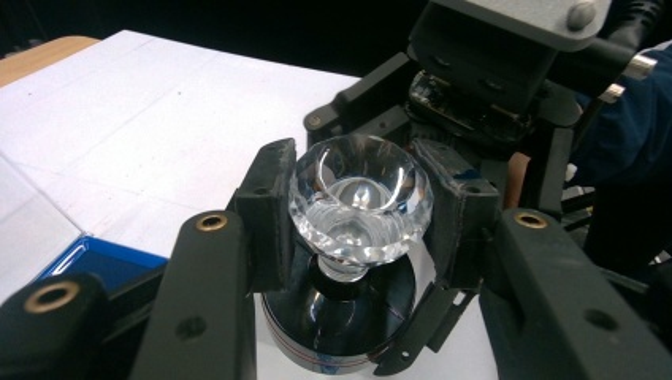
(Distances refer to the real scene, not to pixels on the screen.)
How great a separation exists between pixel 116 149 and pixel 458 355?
322mm

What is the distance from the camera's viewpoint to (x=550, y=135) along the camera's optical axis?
0.134 metres

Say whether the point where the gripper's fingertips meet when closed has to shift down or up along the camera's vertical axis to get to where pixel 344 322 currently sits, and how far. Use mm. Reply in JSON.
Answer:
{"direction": "down", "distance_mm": 44}

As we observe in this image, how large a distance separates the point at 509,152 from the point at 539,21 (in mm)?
62

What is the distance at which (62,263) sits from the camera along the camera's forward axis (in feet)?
0.668

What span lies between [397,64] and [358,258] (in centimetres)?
10.7

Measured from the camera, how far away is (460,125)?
13.5 cm

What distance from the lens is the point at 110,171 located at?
288mm

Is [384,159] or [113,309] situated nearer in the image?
[113,309]

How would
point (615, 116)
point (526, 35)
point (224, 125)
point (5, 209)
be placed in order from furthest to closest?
point (224, 125), point (5, 209), point (615, 116), point (526, 35)

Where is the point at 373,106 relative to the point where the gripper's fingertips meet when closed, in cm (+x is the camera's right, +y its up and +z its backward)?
(1.2, 3.4, -5.3)

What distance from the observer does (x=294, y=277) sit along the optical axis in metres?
0.108

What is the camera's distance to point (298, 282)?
0.353 ft

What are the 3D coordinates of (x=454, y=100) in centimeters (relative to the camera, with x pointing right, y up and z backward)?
(4.7, 3.6, -13.8)

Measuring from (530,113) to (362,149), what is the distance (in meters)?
0.081

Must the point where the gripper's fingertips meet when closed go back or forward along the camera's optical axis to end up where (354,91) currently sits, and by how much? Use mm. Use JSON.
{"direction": "forward", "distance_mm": 49}

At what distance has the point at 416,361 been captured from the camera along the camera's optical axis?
20.2 centimetres

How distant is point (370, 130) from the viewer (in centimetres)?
14.7

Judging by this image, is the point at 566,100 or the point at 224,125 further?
the point at 224,125

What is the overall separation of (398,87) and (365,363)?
0.381 ft

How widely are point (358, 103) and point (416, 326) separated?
0.317 feet

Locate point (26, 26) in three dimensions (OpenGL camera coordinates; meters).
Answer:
(-1.545, 0.819, -1.706)

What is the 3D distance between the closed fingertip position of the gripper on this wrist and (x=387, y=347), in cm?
5.6

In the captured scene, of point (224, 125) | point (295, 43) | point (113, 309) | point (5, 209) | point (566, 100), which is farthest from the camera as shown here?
point (295, 43)

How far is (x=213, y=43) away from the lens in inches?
38.08

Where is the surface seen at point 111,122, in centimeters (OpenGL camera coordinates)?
(-22.2, 6.7, -33.7)

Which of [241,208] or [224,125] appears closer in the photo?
[241,208]
